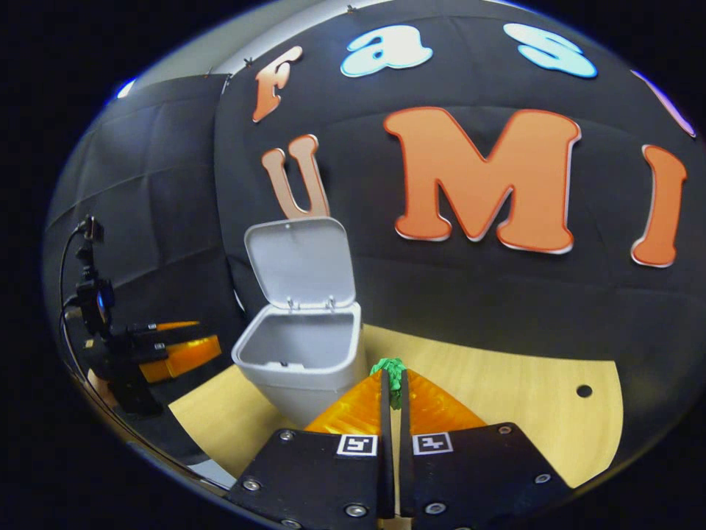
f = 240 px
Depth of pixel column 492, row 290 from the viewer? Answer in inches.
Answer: 19
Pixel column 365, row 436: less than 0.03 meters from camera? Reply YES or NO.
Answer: NO.
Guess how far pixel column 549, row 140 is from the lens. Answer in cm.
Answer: 27
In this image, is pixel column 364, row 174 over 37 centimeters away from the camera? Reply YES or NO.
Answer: YES.
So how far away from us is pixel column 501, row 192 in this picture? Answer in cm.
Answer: 38
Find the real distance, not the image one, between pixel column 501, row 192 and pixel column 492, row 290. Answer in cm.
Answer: 26
